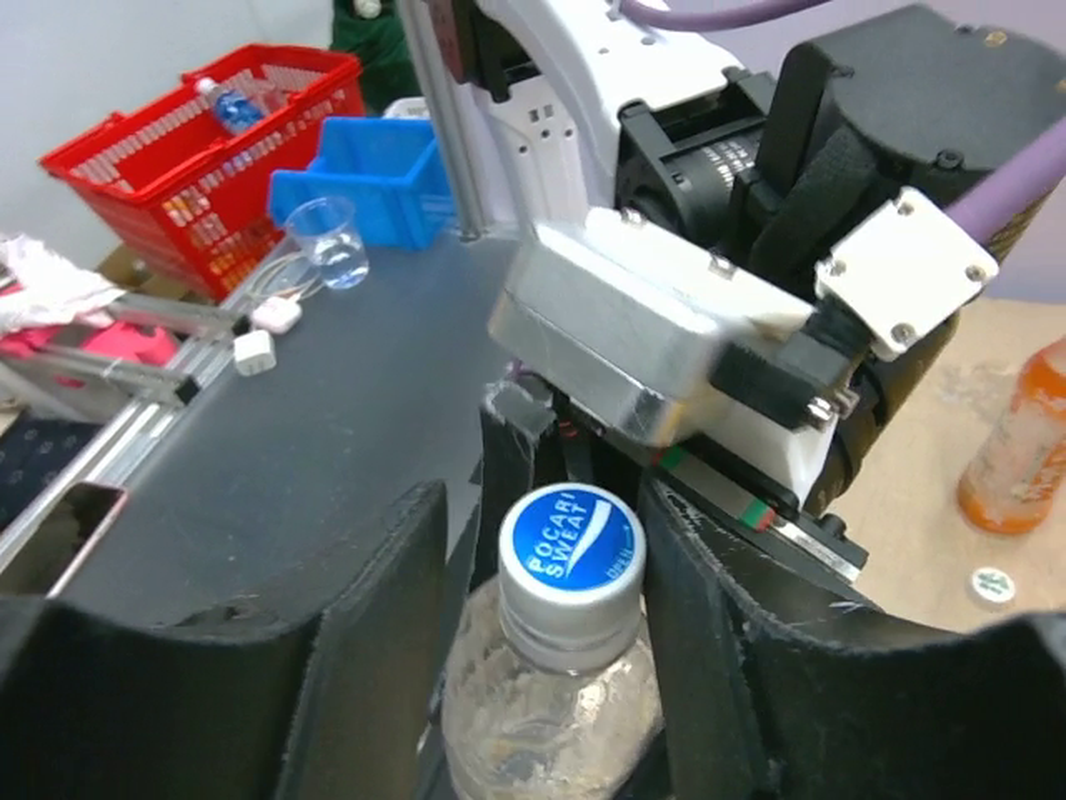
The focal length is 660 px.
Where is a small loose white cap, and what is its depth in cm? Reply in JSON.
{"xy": [995, 580], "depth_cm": 49.7}
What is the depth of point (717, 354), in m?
0.103
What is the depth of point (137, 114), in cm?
112.6
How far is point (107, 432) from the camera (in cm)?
75.7
